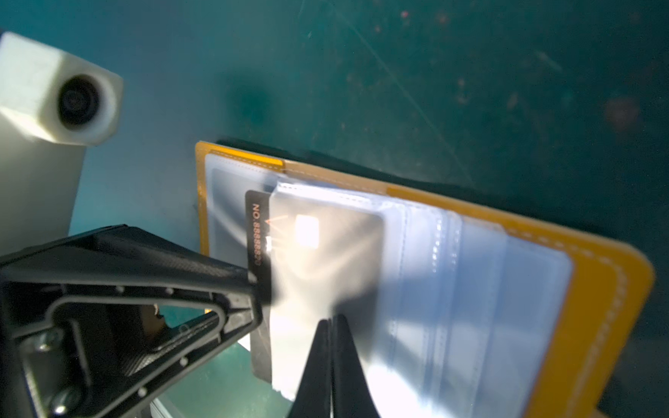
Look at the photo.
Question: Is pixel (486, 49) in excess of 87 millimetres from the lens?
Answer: Nope

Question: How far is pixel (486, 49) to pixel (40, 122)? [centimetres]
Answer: About 14.2 centimetres

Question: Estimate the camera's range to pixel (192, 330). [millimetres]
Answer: About 110 millimetres

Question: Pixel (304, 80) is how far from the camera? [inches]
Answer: About 3.6 inches

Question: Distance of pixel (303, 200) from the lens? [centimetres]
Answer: About 9.4 centimetres

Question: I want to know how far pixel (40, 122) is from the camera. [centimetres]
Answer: About 8.2 centimetres

